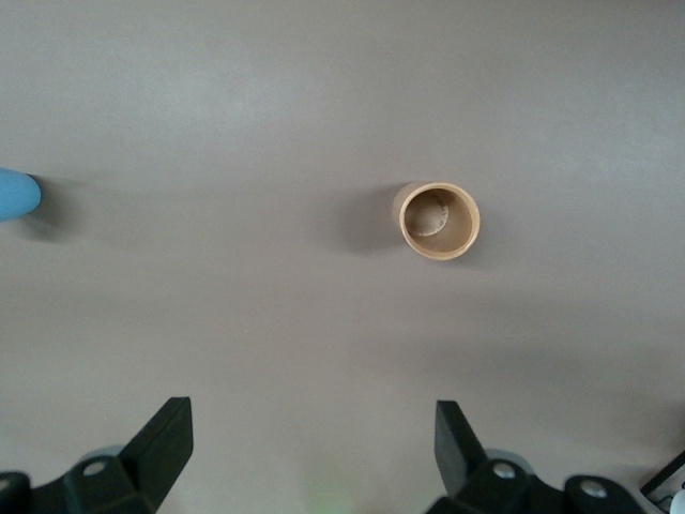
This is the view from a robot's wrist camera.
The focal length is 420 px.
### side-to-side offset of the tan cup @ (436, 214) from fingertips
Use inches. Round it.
5in right.

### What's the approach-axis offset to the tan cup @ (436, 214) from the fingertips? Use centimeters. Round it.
39cm.

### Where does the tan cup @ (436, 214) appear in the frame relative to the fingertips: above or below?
Above.

